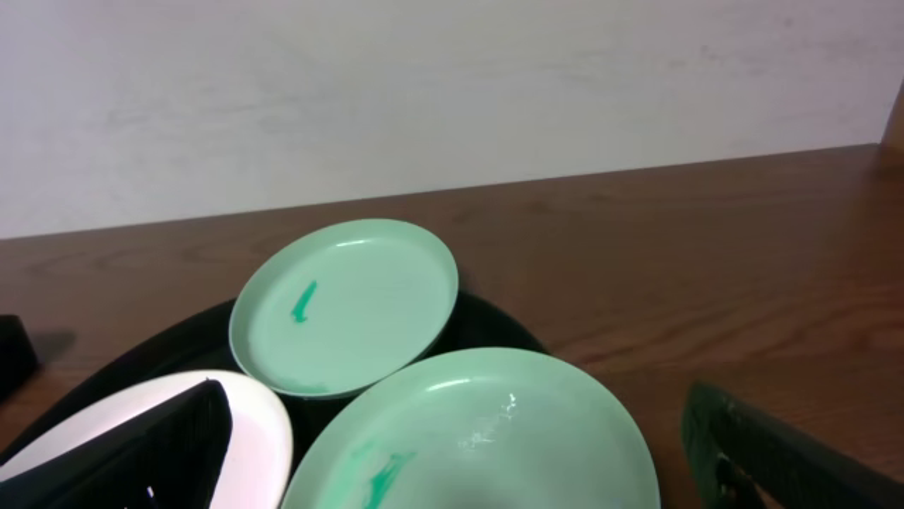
**Question:** Should you shift left or right to be lined up with the back plate near (346, 306)? Answer in a sentence.
**Answer:** Aligning the TCP with the back plate near (346, 306) requires a shift to the left.

**Question:** remaining TCP advance to the back plate near (346, 306)? A rough figure will do. Answer in a sentence.
**Answer:** The approach-axis offset between the TCP and the back plate near (346, 306) is 10 inches.

